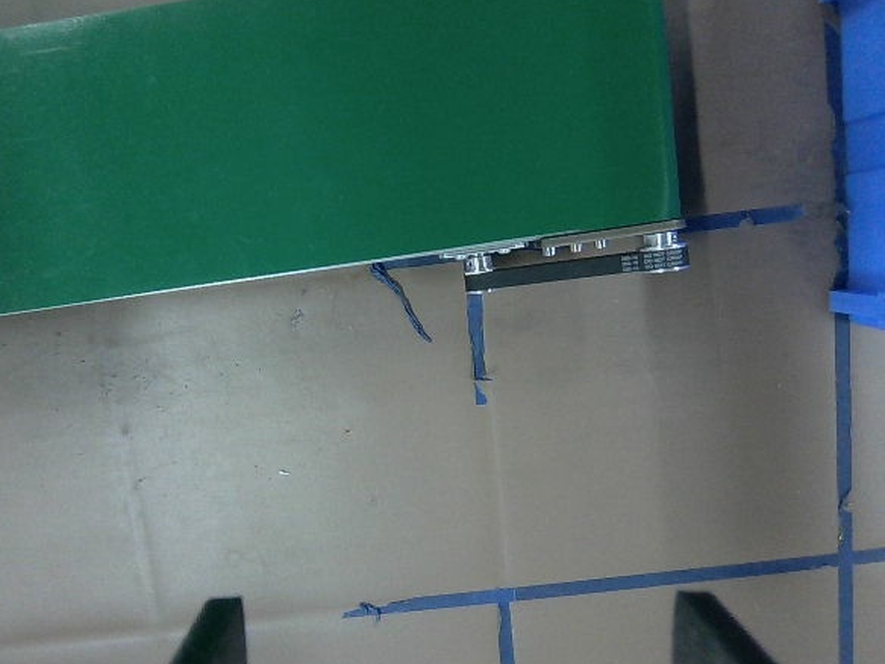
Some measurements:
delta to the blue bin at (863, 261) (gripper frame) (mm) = right: 272, then up: 85, then forward: 287
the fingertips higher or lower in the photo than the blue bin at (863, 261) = lower
